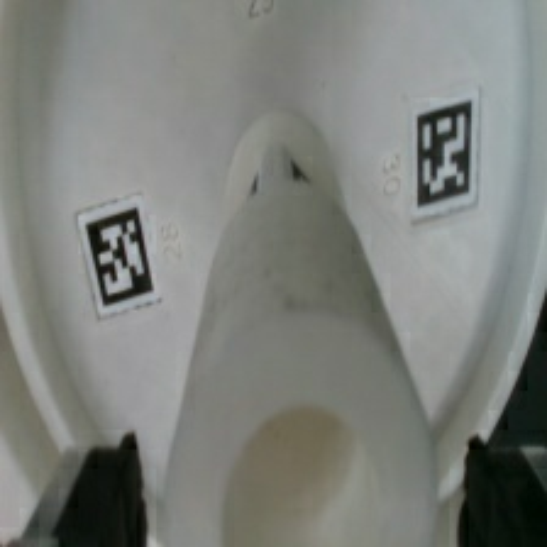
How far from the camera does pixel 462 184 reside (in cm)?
14.8

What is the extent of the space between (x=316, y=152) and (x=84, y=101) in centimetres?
8.2

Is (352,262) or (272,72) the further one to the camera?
(272,72)

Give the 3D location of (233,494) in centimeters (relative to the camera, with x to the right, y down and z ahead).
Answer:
(-0.7, 2.1, 6.3)

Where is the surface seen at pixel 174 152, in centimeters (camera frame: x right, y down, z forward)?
(-3.7, -2.4, 14.1)

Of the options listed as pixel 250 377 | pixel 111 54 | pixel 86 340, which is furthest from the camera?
pixel 86 340

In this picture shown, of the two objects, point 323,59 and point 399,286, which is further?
point 399,286

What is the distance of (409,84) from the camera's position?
0.139 m

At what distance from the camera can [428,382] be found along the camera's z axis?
0.167 metres

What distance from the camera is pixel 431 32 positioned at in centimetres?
13.5

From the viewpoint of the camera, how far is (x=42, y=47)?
0.129m

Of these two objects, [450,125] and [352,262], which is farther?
[450,125]

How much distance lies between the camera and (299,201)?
8.0 centimetres

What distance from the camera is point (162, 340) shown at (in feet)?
0.517

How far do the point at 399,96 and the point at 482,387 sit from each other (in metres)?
0.078

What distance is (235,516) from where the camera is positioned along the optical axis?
2.58 inches

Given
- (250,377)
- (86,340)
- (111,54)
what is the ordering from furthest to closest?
(86,340), (111,54), (250,377)

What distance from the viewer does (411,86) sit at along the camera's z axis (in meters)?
0.139

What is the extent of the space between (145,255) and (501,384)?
0.144 metres

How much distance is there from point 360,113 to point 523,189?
65 millimetres

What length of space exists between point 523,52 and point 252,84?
96mm

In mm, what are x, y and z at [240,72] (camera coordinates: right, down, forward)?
(-13, -39, 136)
